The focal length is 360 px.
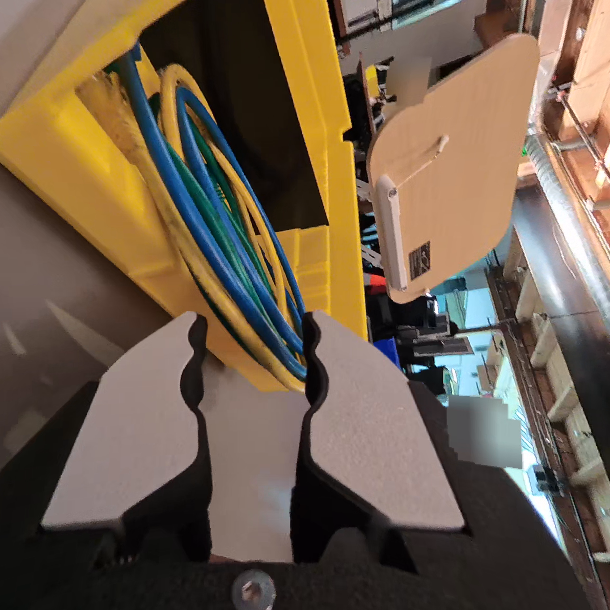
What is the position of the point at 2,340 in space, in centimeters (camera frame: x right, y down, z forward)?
(-10.6, 1.2, 11.1)

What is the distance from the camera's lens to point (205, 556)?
0.618ft

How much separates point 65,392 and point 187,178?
9.6 cm

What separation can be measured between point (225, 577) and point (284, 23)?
38.7 cm

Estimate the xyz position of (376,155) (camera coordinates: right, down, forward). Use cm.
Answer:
(8.0, -17.7, 47.4)

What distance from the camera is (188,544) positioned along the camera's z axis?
17.5 cm

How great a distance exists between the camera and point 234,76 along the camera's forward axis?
228 mm

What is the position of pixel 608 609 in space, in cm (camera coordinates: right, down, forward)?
(404.8, 415.5, 505.6)

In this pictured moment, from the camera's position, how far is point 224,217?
137 millimetres

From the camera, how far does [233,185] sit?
0.238 meters

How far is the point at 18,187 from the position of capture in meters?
0.130

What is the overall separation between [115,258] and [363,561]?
134mm

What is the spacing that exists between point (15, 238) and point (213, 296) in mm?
78

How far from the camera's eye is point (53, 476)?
0.059 metres

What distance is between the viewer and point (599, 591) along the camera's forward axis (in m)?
5.164

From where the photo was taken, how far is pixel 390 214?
1.699 feet

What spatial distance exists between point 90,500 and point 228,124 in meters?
0.250
